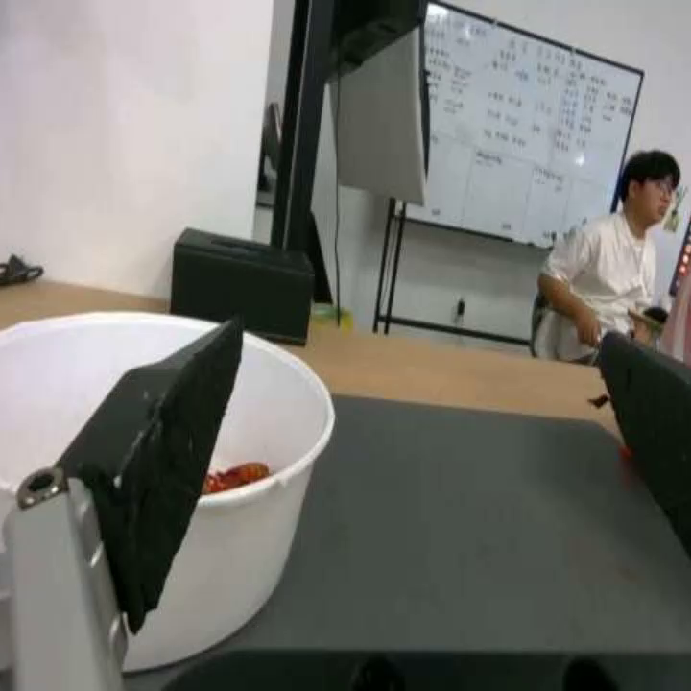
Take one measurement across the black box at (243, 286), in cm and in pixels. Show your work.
Real size ~ 19.8 cm
Endpoints: (172, 271), (310, 301)
Size in the image = sqrt((310 - 172)**2 + (301 - 271)**2) = 141 px
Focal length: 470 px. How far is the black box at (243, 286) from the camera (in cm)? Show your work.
Distance from the camera = focal length * real size / size in the image = 470 * 19.8 / 141 = 66.0 cm
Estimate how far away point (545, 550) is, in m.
0.433
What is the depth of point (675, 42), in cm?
310.8
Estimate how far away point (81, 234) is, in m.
0.735
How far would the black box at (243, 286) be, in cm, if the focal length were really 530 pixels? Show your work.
Distance from the camera = focal length * real size / size in the image = 530 * 19.8 / 141 = 74.4 cm
